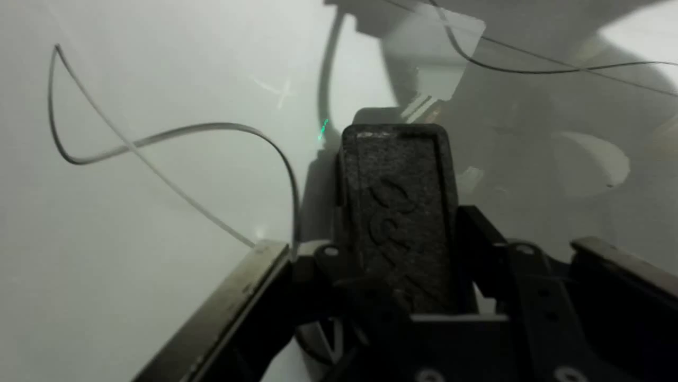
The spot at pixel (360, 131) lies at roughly 17.9 centimetres from the camera.
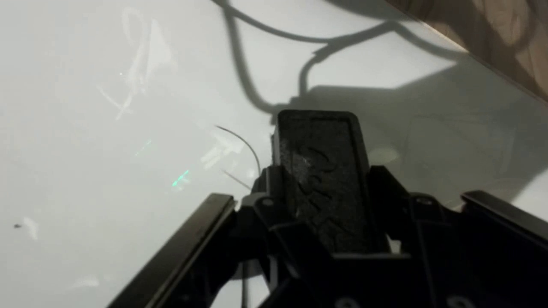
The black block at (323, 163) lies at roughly 16.7 centimetres from the camera.
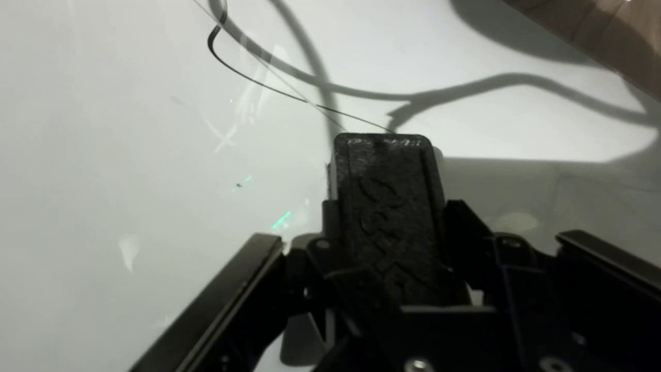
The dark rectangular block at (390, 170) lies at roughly 18.0 centimetres from the camera.
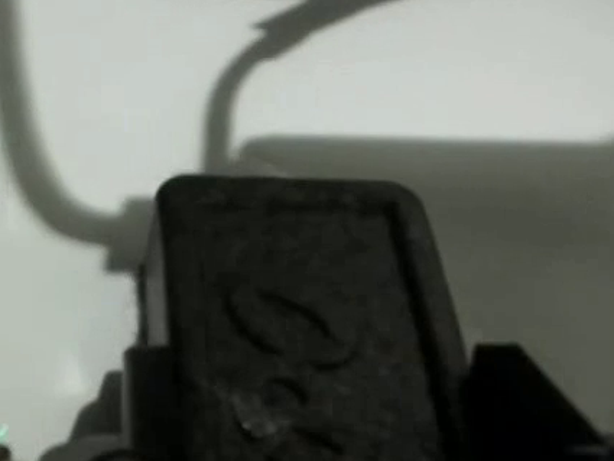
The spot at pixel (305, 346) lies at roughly 16.9 centimetres from the camera.
